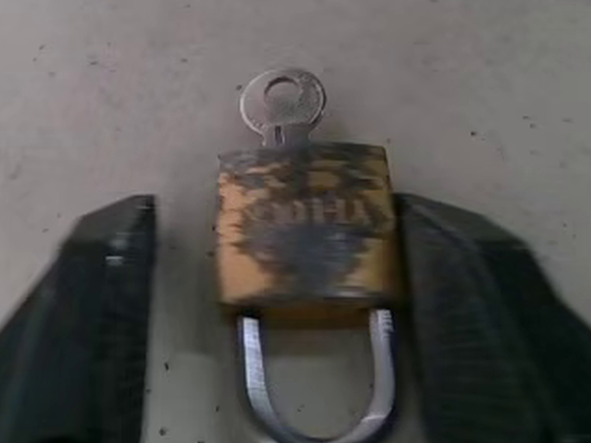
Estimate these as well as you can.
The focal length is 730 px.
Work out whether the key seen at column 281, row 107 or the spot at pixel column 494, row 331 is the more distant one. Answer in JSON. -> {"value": "key seen at column 281, row 107"}
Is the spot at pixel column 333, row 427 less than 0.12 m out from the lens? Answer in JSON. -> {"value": true}
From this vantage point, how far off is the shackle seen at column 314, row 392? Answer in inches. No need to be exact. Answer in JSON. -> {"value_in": 4}
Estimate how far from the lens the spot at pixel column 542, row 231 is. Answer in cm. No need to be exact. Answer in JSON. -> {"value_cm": 10}
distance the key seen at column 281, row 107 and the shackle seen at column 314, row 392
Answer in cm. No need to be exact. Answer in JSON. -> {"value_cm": 4}
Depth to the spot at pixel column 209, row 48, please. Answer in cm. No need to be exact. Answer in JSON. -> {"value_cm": 12}
